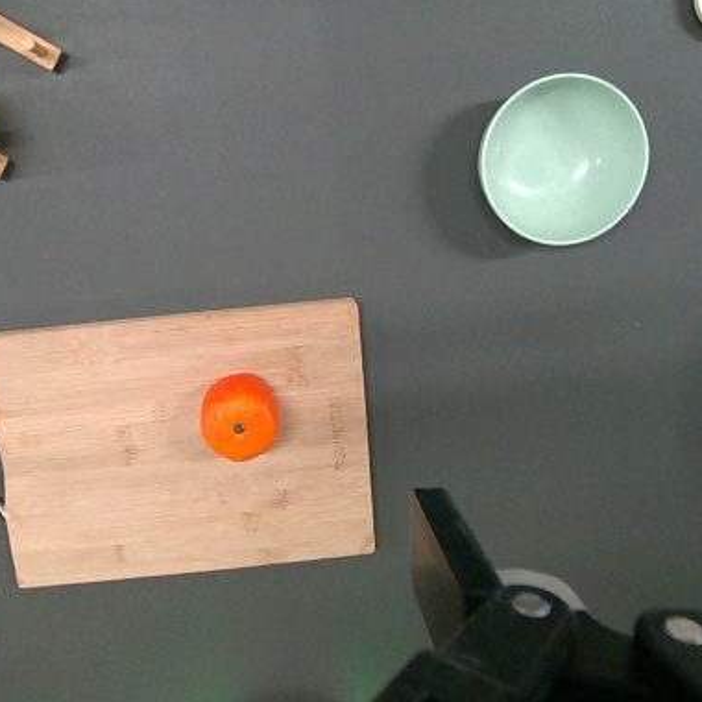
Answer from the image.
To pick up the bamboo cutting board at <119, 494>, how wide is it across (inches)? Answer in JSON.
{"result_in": 12.7}
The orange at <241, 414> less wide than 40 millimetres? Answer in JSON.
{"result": false}
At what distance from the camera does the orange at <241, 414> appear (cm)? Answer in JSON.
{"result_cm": 57.2}
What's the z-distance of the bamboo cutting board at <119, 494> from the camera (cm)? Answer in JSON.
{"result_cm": 64.2}
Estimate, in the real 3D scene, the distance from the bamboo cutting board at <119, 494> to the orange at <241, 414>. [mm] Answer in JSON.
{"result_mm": 157}
